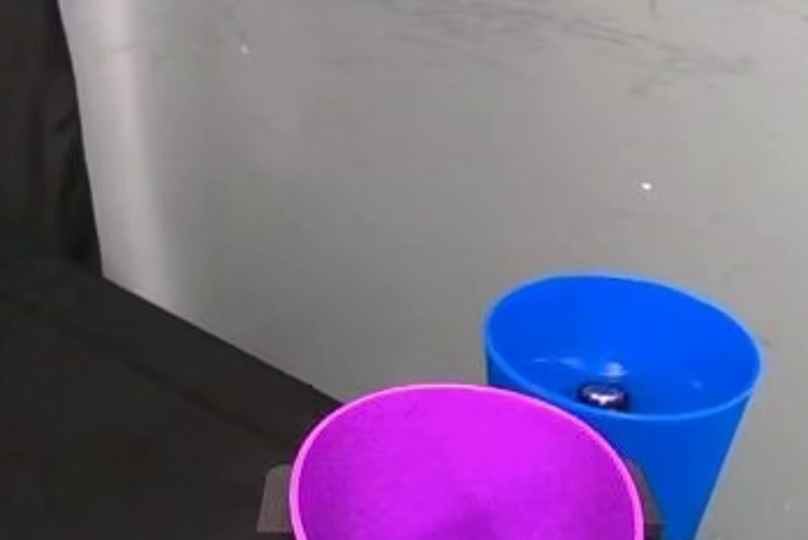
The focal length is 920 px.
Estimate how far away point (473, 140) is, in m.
0.732
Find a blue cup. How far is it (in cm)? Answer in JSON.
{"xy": [579, 339], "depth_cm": 24.3}
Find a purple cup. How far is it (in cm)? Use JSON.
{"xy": [466, 517], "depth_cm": 16.5}
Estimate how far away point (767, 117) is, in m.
0.586
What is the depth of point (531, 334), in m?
0.236
